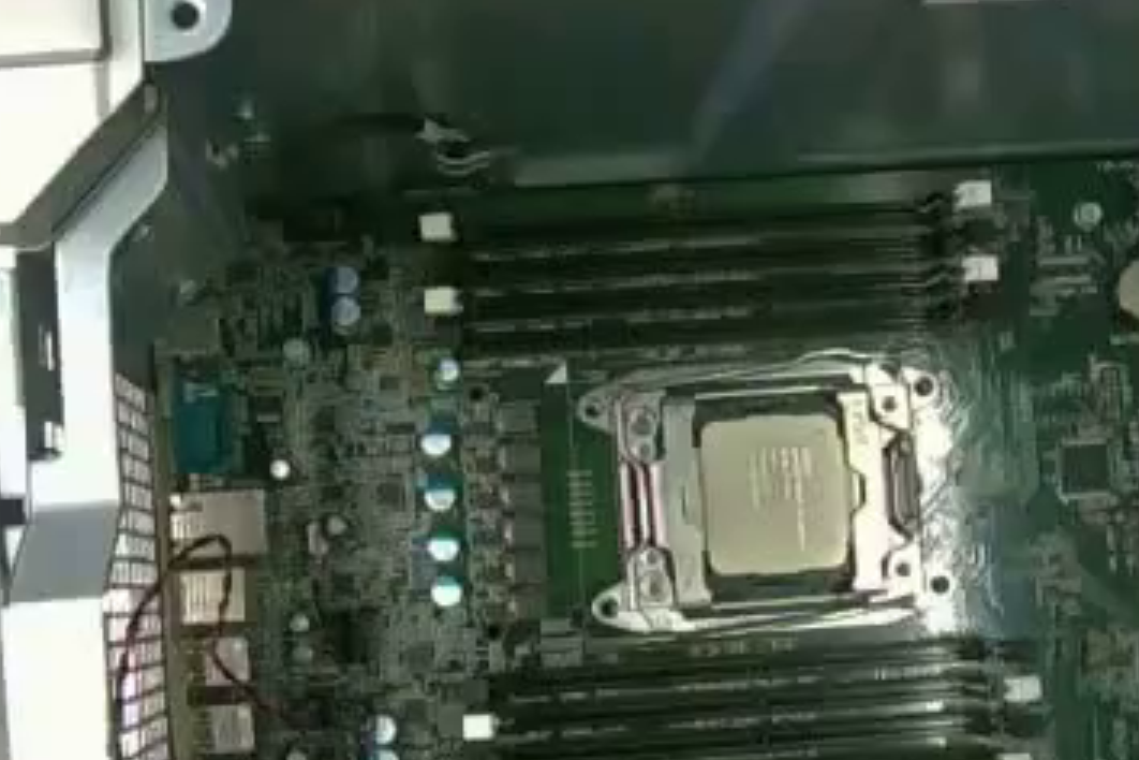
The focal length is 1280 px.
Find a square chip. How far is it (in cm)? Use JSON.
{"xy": [773, 468], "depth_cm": 35.2}
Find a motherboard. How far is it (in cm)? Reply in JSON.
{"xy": [696, 613], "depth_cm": 35.4}
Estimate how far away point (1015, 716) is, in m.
0.345
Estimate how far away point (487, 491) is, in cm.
35.7
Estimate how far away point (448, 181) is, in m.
0.353
